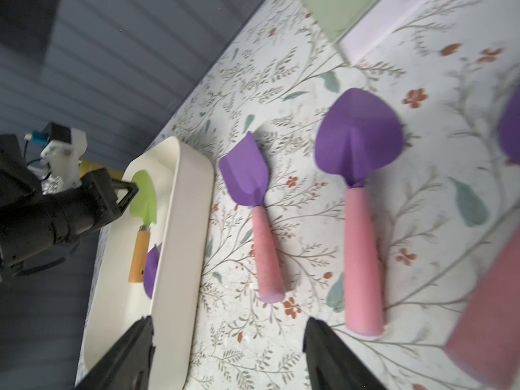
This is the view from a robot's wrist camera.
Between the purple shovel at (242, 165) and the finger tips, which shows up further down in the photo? The finger tips.
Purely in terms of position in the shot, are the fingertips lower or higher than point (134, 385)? Higher.
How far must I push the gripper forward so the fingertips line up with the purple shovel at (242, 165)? About 9.8 in.
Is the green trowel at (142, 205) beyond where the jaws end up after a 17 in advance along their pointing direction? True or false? false
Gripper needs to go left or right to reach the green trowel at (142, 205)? Left.
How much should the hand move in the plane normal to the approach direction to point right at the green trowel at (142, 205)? 6.1 in left / 3.9 in down.
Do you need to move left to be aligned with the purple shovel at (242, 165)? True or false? false
